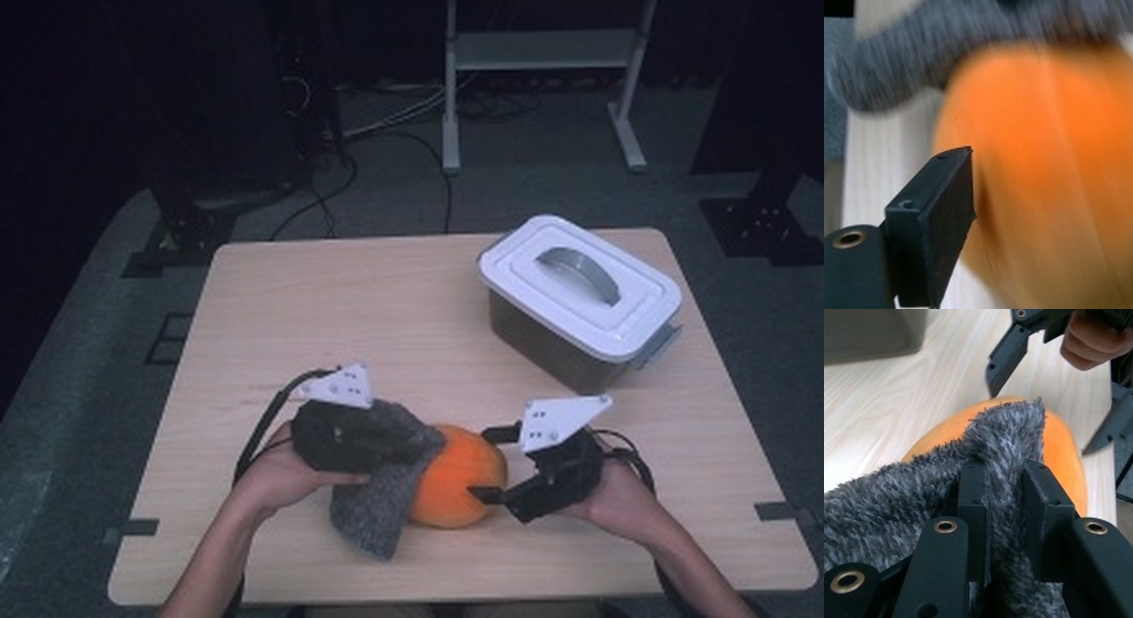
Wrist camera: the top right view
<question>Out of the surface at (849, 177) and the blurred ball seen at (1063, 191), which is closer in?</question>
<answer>the blurred ball seen at (1063, 191)</answer>
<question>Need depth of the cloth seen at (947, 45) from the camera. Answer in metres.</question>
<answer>0.140 m</answer>
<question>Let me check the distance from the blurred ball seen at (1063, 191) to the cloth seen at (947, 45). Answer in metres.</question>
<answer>0.076 m</answer>
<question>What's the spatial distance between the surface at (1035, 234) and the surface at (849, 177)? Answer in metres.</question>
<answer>0.159 m</answer>
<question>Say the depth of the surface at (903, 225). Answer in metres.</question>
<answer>0.069 m</answer>
